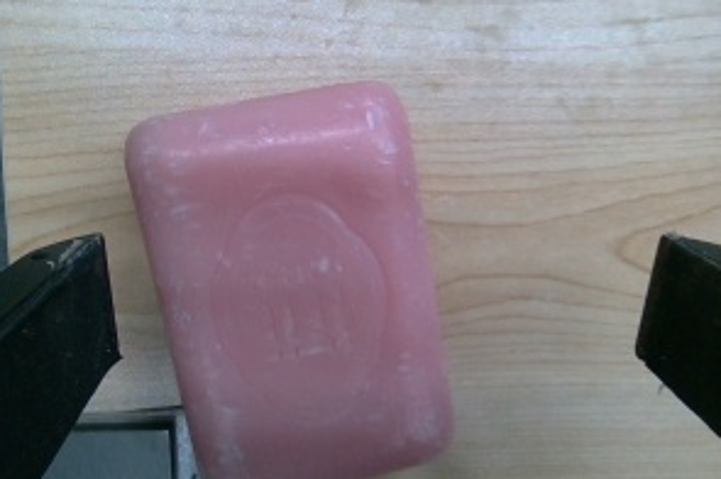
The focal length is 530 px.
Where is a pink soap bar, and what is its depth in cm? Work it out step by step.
Pixel: (292, 292)
Edge pixels: (164, 315), (428, 266)
Size in the image = √((428 - 164)² + (315 - 266)²) = 269 px
Actual size ≈ 4.9 cm
Depth = focal length · actual size / size in the image = 530 · 4.9 / 269 = 9.7 cm
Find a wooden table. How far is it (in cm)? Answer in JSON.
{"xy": [558, 98], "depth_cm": 12.6}
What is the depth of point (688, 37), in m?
0.126
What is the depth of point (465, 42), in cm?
12.2
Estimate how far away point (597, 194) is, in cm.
13.0
